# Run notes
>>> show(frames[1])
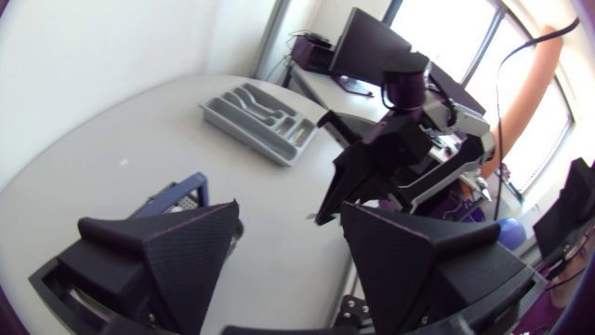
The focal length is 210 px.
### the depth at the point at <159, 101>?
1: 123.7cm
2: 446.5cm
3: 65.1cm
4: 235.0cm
3

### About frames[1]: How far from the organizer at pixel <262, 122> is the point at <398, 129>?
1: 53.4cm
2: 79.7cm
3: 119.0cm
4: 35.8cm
1

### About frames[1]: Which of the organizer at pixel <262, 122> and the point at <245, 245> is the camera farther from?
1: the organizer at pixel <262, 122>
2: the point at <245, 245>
1

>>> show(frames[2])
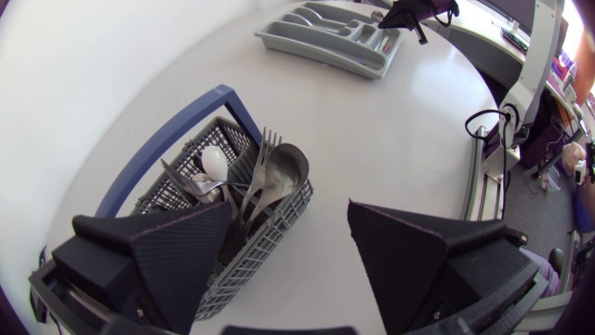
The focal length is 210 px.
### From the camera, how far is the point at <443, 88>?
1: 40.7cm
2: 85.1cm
1

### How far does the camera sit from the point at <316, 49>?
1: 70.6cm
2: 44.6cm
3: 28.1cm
2

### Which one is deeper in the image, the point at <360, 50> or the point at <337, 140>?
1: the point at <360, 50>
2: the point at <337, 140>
1

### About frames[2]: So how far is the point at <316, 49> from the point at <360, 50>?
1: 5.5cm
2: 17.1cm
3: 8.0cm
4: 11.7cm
4

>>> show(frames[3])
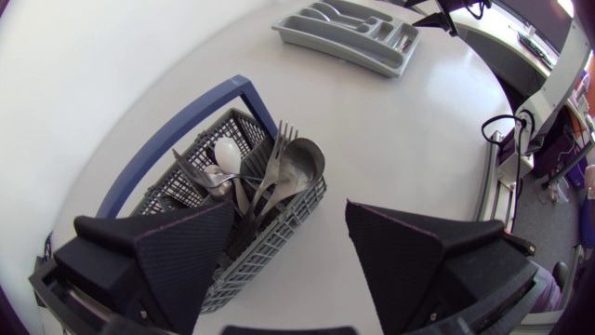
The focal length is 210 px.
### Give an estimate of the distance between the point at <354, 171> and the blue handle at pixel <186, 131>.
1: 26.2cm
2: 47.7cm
1

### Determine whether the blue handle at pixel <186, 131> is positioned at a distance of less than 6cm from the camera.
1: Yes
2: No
2

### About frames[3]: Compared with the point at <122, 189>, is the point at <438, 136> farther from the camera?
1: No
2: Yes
2

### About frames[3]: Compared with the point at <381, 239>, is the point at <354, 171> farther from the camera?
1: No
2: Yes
2

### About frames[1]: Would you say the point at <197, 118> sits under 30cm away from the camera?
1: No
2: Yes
1

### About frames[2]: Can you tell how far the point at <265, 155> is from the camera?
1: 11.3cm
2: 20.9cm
2

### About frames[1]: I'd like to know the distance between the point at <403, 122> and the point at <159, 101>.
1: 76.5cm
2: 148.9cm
1

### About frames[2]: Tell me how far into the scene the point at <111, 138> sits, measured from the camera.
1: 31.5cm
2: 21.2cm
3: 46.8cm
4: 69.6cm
3

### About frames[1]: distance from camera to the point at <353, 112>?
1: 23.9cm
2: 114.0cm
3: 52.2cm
2

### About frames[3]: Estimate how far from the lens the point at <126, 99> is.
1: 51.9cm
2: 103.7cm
1

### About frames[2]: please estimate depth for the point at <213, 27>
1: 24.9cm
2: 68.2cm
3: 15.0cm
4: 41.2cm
2

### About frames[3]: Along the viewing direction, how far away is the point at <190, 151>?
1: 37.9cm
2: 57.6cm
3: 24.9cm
3

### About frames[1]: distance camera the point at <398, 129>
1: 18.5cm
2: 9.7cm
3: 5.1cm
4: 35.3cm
1

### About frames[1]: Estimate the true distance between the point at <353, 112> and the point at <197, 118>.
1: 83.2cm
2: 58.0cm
1

